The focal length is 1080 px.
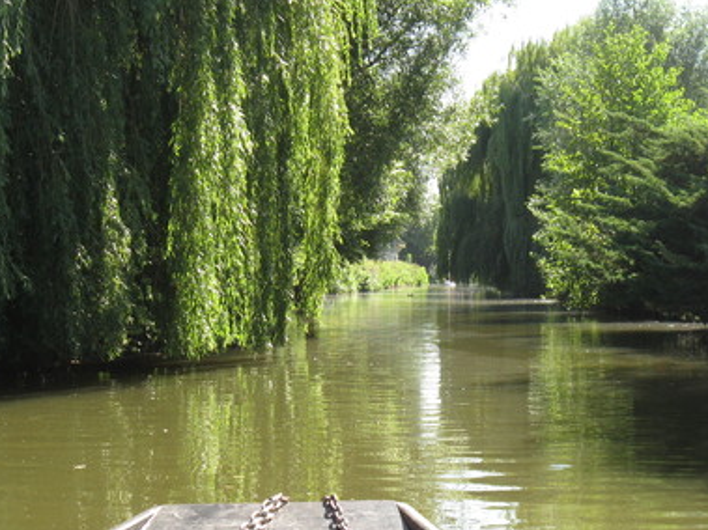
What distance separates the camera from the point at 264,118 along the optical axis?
13.0m

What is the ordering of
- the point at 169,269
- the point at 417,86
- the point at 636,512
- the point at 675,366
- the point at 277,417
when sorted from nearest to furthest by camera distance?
the point at 636,512
the point at 277,417
the point at 169,269
the point at 675,366
the point at 417,86

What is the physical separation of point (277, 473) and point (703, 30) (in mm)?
36548

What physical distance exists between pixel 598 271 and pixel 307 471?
22173mm

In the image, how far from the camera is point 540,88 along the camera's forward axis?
37548mm

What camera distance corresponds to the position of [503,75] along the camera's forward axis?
136 ft

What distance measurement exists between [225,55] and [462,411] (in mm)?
4789

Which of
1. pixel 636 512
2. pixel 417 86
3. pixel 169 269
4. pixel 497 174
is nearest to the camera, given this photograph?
pixel 636 512

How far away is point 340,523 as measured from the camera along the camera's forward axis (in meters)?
3.86

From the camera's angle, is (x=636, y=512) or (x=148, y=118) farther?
(x=148, y=118)

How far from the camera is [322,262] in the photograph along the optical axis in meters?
14.6

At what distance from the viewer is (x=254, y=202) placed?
510 inches

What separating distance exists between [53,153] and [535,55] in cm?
3230

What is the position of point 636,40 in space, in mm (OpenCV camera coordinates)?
(8887, -7098, 33725)

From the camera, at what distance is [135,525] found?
3.83 metres

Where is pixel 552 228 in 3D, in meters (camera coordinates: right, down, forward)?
(5.64, -1.04, 30.53)

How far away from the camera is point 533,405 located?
10.8 meters

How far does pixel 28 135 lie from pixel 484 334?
12851 mm

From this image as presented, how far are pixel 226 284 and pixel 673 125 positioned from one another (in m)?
18.0

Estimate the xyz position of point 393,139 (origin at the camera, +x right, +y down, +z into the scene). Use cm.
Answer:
(84, -269, 2311)

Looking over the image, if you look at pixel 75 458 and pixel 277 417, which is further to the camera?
pixel 277 417

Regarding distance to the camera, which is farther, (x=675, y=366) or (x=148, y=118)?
(x=675, y=366)

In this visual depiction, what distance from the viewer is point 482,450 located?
8249 millimetres
